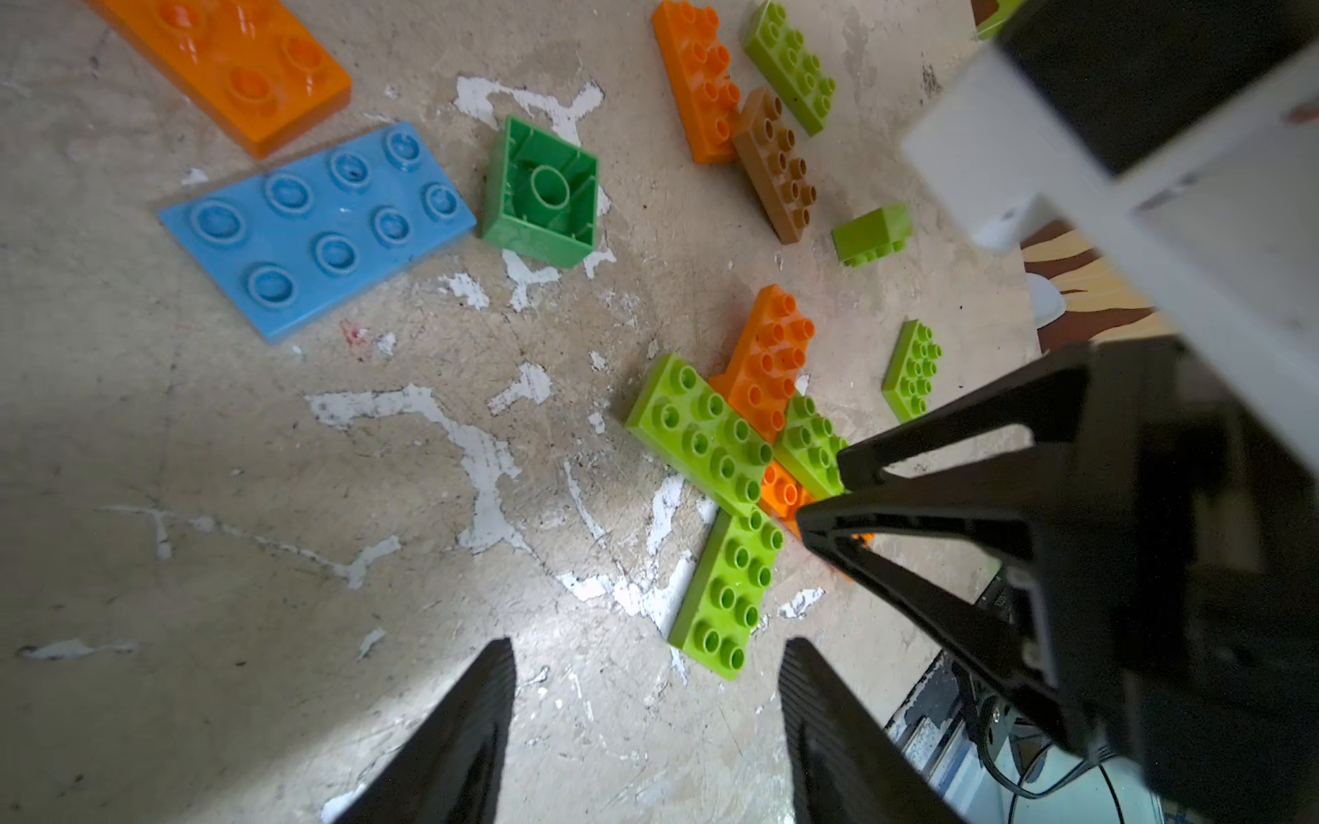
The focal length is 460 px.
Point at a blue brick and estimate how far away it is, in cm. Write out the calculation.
Position in the image: (295, 238)
Opposite edges: (212, 279), (432, 156)
Apparent size = sqrt((432 - 212)**2 + (279 - 156)**2) = 252 px
Actual size ~ 6.3 cm
Distance = focal length * actual size / apparent size = 460 * 6.3 / 252 = 11.5 cm
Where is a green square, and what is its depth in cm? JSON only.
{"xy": [543, 190], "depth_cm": 15.1}
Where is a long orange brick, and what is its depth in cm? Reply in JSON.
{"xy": [235, 53], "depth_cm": 11.2}
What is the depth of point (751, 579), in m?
0.195
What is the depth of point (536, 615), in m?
0.151
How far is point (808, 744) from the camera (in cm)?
8.1
